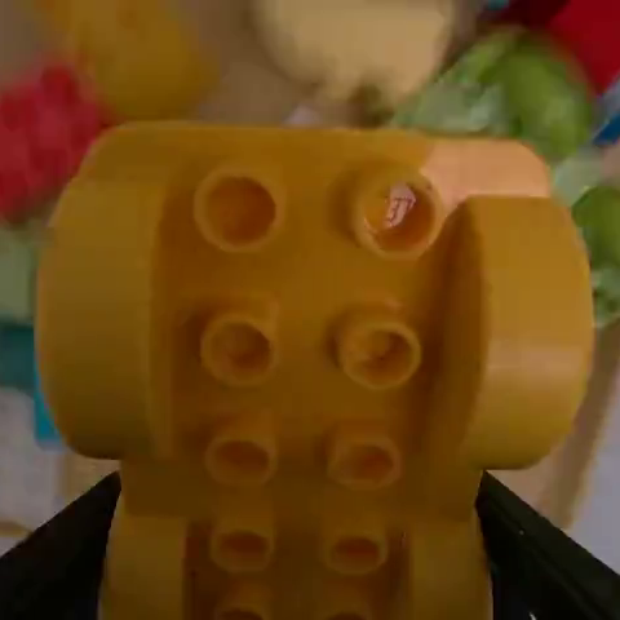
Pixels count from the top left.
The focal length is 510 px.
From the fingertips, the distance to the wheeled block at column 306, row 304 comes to 0.05 meters.
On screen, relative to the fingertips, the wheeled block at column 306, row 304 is higher.
